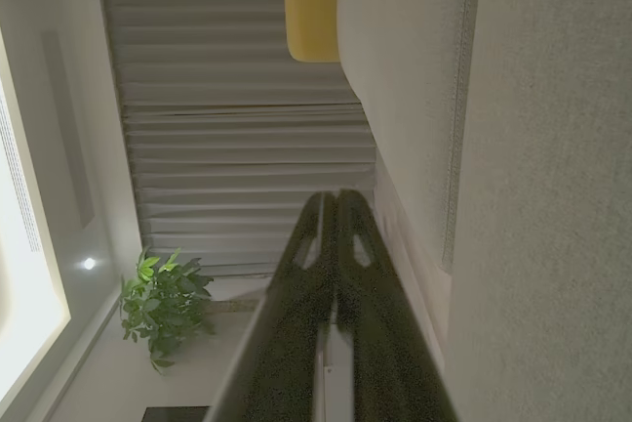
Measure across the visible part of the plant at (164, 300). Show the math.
True span ~ 68.4 cm
Edge pixels: (137, 267), (192, 335)
Apparent span = sqrt((192 - 137)**2 + (335 - 267)**2) = 87 px
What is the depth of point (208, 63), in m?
3.771
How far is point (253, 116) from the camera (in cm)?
392.4
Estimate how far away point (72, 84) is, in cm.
371.1
